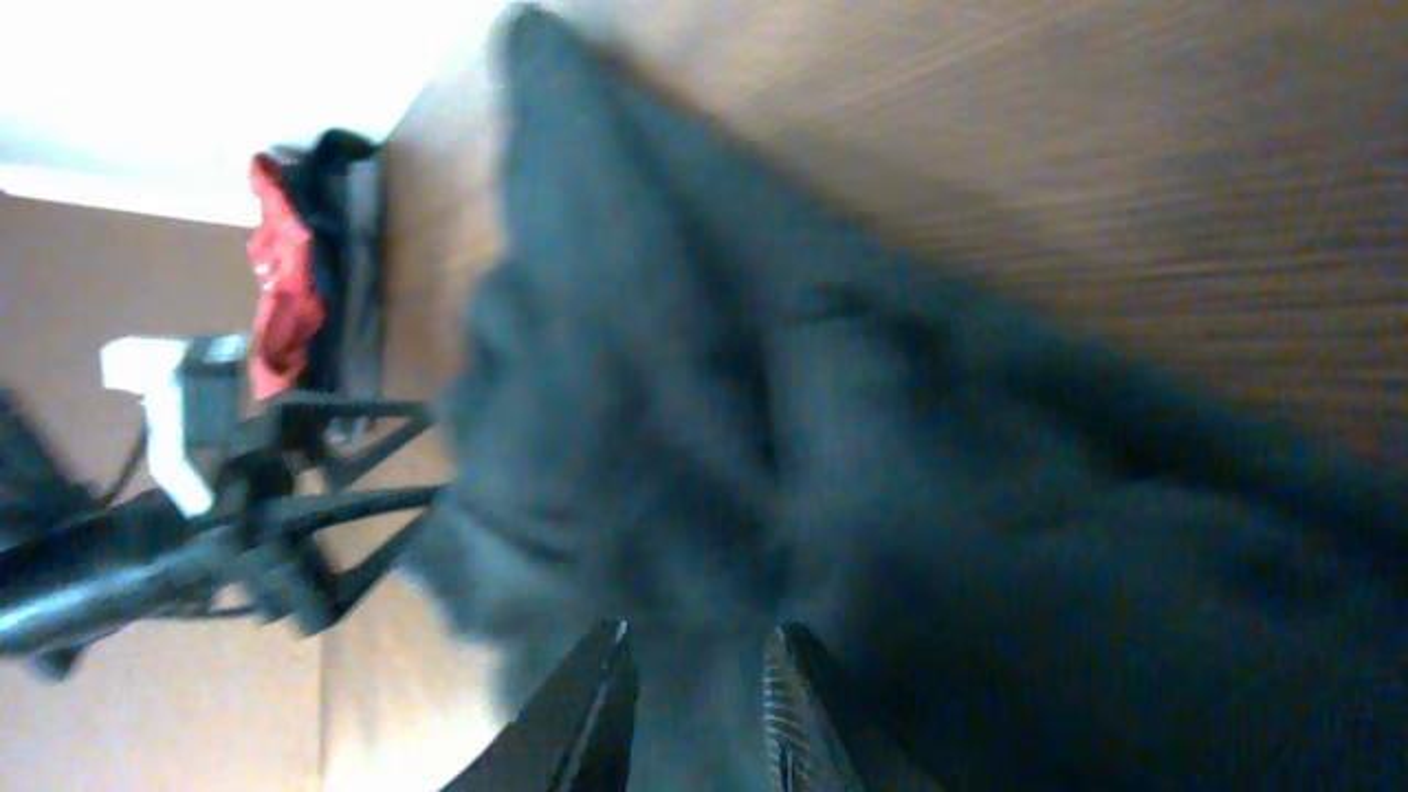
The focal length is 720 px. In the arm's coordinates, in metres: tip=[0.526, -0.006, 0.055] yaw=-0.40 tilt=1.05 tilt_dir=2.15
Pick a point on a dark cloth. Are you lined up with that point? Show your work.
Dark cloth: pixel (925, 507)
Where the gripper would land if it went straight down: (911, 614)
Offset right in the picture: about 0.002 m
Offset up in the picture: about 0.017 m
Picture right, in the arm's axes = (cos(yaw), sin(yaw)) = (cos(-0.40), sin(-0.40)) = (0.921, -0.389)
Picture up, in the arm's axes = (-sin(yaw), cos(yaw)) = (0.389, 0.921)
Move = offset right * picture right + offset up * picture up = 0.002 * (0.921, -0.389) + 0.017 * (0.389, 0.921) = (0.008, 0.015) m
New position = tip + move = (0.526, -0.006) + (0.008, 0.015) = (0.534, 0.009) m
Distance to move = sqrt(0.008^2 + 0.015^2) = 0.017 m
Lined up (within 0.02 m)? 0.017 < 0.02, so yes
